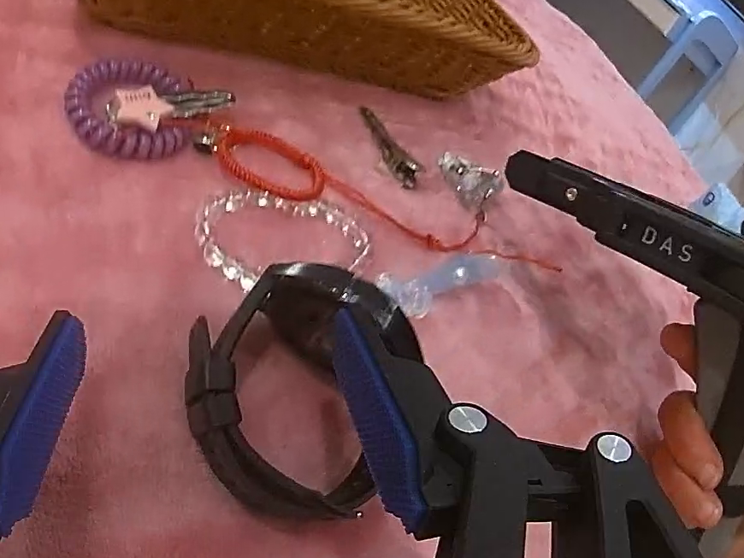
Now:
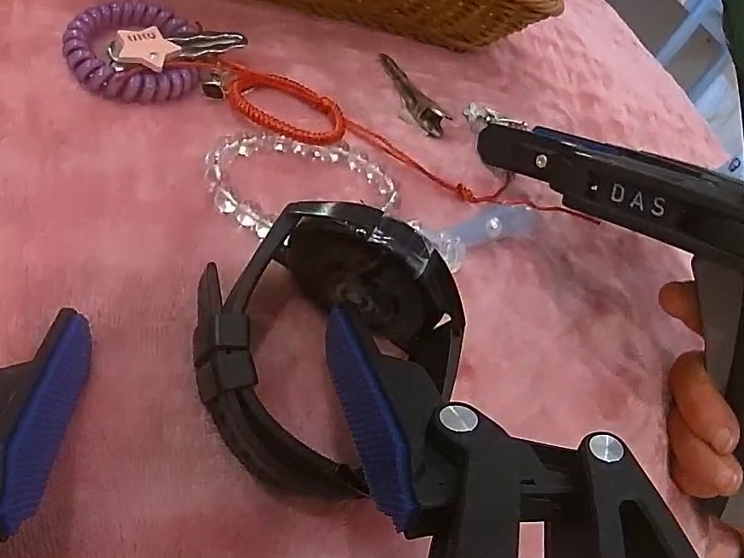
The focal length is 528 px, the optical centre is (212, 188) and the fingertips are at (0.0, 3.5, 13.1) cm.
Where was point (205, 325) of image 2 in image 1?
[196, 370]
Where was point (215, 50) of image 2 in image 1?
[206, 109]
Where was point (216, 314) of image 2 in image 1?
[206, 360]
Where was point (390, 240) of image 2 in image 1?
[358, 298]
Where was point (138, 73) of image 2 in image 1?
[134, 132]
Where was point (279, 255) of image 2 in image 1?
[261, 306]
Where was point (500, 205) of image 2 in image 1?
[467, 254]
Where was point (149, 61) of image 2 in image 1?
[144, 121]
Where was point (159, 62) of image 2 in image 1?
[154, 123]
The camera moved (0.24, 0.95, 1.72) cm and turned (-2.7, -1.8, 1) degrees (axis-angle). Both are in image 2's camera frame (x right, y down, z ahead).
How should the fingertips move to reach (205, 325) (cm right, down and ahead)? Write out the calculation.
Match in image 1: (196, 370)
Lens distortion: too large to triangulate
Depth by eye ≈ 11.7 cm
Right of the camera = (x - centre x) · depth / focal length = (205 - 212) · 11.7 / 528 = -0.2 cm
Down from the camera = (y - centre y) · depth / focal length = (325 - 188) · 11.7 / 528 = 3.0 cm
Offset = (right, down, depth) - fingertips = (-0.2, 3.0, 11.7) - (0.0, 3.5, 13.1) = (-0.2, -0.5, -1.4) cm
Between the fingers? yes
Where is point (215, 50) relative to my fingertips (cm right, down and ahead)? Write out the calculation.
Match in image 1: (206, 109)
Lens distortion: too large to triangulate
Depth by eye ≈ 19.4 cm
Right of the camera = (x - centre x) · depth / focal length = (215 - 212) · 19.4 / 528 = 0.1 cm
Down from the camera = (y - centre y) · depth / focal length = (50 - 188) · 19.4 / 528 = -5.1 cm
Offset = (right, down, depth) - fingertips = (0.1, -5.1, 19.4) - (0.0, 3.5, 13.1) = (0.1, -8.6, 6.3) cm
Between the fingers? no
